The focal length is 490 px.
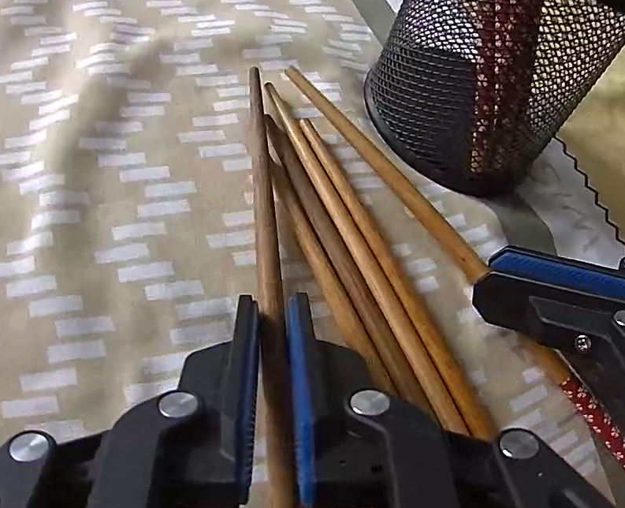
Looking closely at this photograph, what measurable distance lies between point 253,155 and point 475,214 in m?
0.086

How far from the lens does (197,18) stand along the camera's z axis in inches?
7.62

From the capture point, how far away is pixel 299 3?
21.6 centimetres

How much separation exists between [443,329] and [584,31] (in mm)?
102

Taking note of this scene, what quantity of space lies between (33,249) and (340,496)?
0.110 metres

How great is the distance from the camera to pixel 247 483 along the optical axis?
0.074 metres

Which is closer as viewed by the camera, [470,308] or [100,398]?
[100,398]

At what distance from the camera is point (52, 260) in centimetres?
12.8

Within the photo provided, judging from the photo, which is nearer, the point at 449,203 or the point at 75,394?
the point at 75,394

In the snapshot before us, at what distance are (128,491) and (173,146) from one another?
12.3 cm

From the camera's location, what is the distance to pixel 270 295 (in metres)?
0.137

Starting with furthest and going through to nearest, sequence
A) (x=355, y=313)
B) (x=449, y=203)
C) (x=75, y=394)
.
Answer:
(x=449, y=203), (x=355, y=313), (x=75, y=394)

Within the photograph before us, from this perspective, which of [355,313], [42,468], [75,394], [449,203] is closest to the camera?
[42,468]

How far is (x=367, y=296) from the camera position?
0.147 metres

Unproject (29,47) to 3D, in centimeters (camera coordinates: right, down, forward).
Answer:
(-11.6, -8.2, 16.2)

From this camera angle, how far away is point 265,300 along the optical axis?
0.137 metres

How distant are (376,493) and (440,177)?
0.433 feet

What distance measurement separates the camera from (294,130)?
17.3 cm

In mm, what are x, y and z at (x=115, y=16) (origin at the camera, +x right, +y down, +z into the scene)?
(-85, -101, 180)

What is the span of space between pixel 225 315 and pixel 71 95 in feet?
0.324

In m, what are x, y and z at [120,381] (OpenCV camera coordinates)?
(-0.050, 0.035, 0.120)

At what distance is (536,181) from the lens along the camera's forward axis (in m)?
0.197
